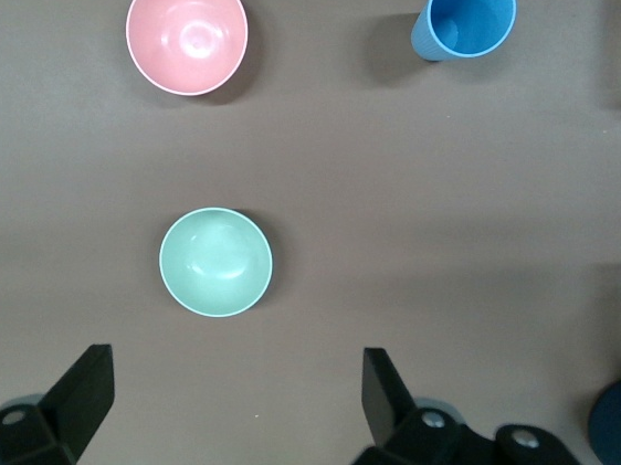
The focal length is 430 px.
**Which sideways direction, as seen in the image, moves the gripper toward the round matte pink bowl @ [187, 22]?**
left

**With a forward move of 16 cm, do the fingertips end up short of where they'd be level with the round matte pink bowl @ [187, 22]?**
yes

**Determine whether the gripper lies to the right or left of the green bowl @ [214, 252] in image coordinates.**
right

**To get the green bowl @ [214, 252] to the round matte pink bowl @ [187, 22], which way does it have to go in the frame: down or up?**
up

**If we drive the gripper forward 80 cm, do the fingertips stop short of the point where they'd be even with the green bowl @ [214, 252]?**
no

